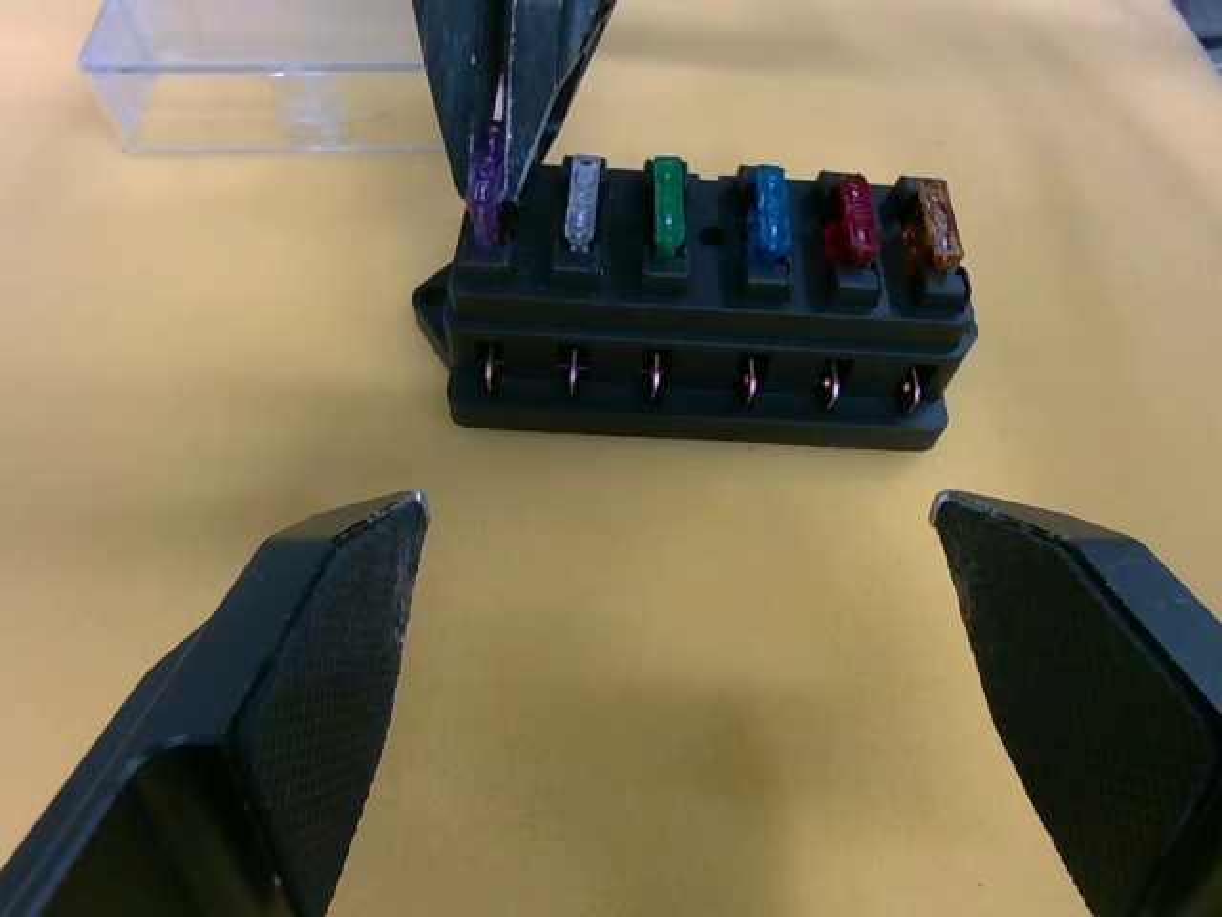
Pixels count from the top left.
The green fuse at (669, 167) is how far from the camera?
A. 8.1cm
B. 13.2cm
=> B
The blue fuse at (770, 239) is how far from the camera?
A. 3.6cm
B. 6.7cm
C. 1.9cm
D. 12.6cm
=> D
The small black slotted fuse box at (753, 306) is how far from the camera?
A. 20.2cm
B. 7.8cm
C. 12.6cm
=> C
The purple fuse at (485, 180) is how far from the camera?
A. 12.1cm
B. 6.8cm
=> A
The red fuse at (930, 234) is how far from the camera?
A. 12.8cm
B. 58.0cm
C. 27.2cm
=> A
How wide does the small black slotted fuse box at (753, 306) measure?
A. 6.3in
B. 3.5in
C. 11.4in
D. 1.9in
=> D
